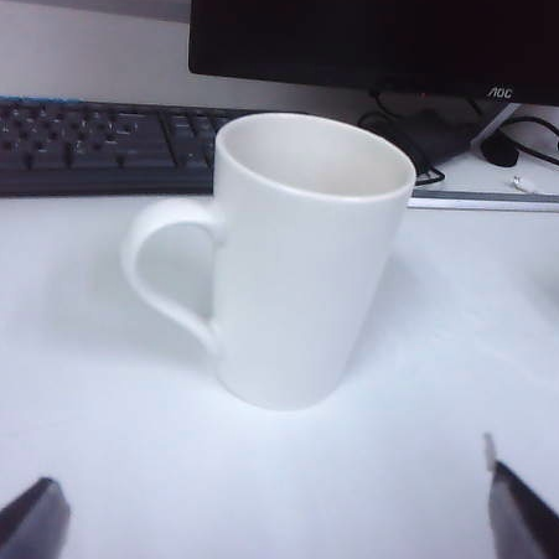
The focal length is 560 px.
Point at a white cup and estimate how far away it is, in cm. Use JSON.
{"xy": [304, 215], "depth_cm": 20.8}
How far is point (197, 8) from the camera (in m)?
0.39
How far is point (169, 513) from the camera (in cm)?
22.3
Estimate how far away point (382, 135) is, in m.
0.51
